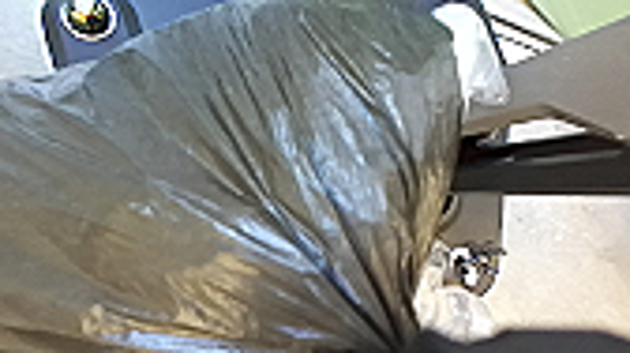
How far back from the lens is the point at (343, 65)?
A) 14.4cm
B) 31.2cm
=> A) 14.4cm
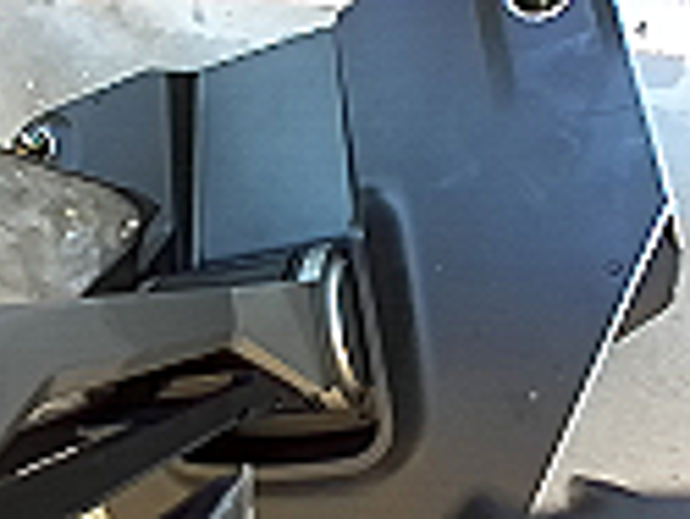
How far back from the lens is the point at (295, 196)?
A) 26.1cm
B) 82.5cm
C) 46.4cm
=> C) 46.4cm
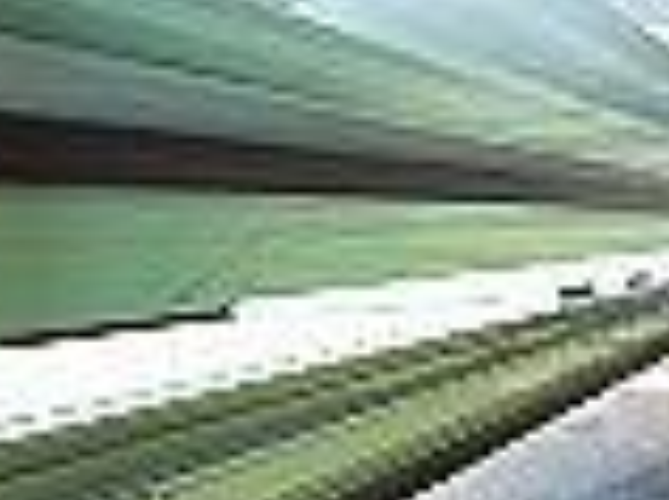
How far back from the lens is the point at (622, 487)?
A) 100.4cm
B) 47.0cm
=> A) 100.4cm
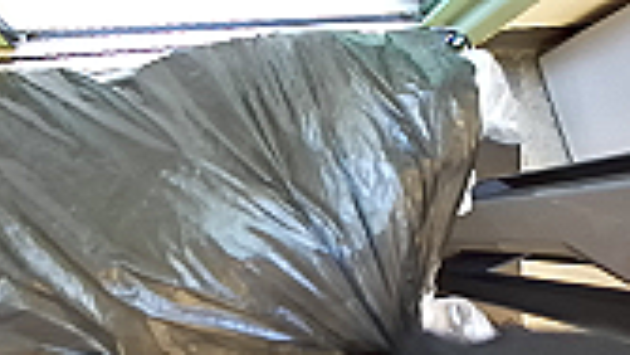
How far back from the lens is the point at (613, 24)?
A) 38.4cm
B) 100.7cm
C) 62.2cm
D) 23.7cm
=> B) 100.7cm
